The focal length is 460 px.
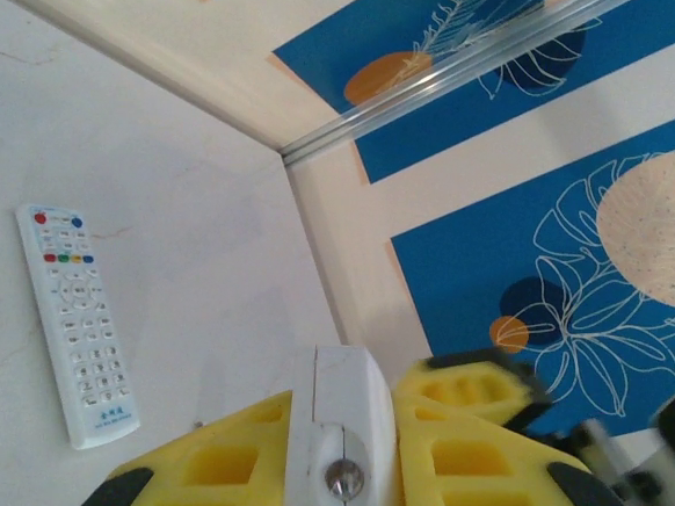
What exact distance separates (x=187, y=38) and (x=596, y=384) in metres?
0.760

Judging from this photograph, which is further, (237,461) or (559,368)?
(559,368)

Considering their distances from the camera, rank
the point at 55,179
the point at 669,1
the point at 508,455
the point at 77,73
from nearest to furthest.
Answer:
the point at 508,455 → the point at 55,179 → the point at 77,73 → the point at 669,1

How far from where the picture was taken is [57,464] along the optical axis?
0.984 feet

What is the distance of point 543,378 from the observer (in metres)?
0.724

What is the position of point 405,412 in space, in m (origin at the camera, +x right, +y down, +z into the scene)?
(0.012, 0.028, 0.080)

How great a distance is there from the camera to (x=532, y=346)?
0.734 m

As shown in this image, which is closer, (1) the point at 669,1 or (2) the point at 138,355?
(2) the point at 138,355

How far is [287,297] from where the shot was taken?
669 millimetres

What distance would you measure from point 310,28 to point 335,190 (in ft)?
1.103

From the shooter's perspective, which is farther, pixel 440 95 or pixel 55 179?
pixel 440 95

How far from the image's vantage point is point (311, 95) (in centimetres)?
76.5

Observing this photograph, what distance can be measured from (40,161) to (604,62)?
80.3cm

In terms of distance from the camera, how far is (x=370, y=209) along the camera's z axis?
2.823 feet

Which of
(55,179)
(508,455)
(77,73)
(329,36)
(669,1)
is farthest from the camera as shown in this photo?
(669,1)

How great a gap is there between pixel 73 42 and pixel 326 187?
1.669ft

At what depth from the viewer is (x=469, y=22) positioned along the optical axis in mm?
711

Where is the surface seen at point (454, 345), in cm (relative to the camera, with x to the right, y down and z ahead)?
(20.0, 15.8, 78.2)

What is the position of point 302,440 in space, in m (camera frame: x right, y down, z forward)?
(-0.005, 0.027, 0.067)

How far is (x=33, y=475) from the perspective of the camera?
0.936ft

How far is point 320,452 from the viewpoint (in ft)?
0.216

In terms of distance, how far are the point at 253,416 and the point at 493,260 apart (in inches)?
29.28

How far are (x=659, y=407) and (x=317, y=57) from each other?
2.370ft
